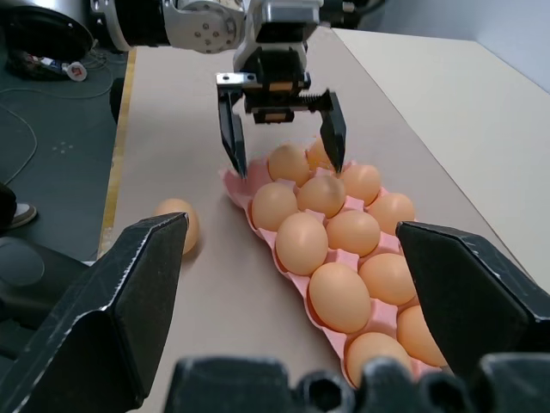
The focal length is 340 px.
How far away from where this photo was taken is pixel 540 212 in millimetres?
400

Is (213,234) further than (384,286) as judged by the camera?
Yes

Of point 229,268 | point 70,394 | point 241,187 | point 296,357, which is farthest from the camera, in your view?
point 241,187

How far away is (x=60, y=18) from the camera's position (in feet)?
0.87

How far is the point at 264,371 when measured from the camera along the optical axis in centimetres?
4.8

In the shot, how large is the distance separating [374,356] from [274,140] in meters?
0.27

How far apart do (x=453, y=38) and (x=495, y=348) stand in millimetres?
994

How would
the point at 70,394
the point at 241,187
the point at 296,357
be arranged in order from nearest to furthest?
the point at 70,394, the point at 296,357, the point at 241,187

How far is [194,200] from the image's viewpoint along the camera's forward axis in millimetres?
329

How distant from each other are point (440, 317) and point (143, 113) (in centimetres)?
41.1

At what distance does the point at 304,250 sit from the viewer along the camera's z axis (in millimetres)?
249

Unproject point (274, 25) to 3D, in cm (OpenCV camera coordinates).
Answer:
(0.3, -12.1, 22.7)

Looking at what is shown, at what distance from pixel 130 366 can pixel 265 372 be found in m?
0.03

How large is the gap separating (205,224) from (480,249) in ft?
0.86

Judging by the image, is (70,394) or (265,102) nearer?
(70,394)

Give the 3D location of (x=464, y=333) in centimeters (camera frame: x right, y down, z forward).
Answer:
(4.1, 2.7, 7.1)

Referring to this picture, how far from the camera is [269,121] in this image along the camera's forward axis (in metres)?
0.32

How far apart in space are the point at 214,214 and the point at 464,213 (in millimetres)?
276

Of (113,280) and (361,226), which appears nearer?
(113,280)

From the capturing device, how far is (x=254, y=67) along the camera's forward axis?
269mm

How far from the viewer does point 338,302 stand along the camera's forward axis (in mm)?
229

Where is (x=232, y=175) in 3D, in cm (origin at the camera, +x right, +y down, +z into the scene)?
(-3.7, -2.9, 32.8)

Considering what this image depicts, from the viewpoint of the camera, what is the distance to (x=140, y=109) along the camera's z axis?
41.8 cm
